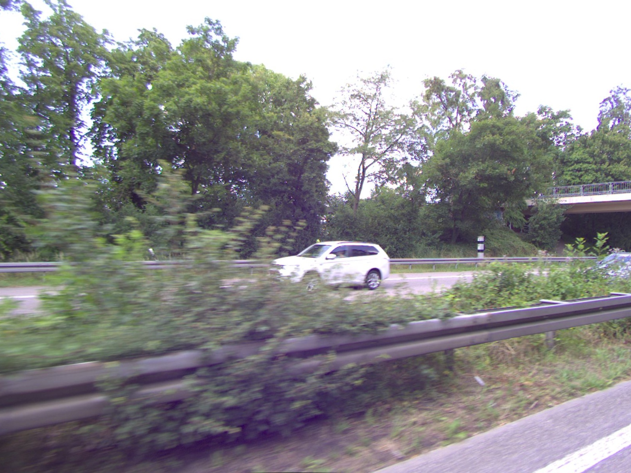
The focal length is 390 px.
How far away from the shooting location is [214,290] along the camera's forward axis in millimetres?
2895

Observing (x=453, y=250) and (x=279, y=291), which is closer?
(x=279, y=291)

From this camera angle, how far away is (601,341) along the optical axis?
578 cm

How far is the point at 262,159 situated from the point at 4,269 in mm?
11018

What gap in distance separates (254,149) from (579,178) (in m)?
40.4

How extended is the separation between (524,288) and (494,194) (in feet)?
88.6

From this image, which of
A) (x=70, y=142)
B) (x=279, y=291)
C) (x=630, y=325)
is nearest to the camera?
(x=279, y=291)

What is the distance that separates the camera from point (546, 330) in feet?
17.4

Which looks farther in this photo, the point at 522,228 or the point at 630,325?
the point at 522,228

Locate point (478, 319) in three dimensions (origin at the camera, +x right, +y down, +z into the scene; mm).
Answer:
(1672, 819, 4064)

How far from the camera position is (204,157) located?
58.1ft

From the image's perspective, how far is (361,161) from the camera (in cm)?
2420

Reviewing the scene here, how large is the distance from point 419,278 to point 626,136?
1931 inches

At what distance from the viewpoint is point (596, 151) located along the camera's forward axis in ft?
141

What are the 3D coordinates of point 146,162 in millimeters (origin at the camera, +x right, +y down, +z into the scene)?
(-7484, -3164, 16897)

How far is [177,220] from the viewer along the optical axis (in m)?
3.21

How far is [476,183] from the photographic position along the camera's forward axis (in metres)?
31.1

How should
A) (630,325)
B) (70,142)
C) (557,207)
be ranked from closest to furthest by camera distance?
(630,325) < (70,142) < (557,207)

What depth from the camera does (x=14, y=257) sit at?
42.2ft

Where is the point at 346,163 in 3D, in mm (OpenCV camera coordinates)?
(1978, -4562, 25493)

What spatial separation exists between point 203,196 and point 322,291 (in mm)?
21250

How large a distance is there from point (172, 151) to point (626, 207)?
46.9 meters

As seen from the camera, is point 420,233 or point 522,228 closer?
point 420,233
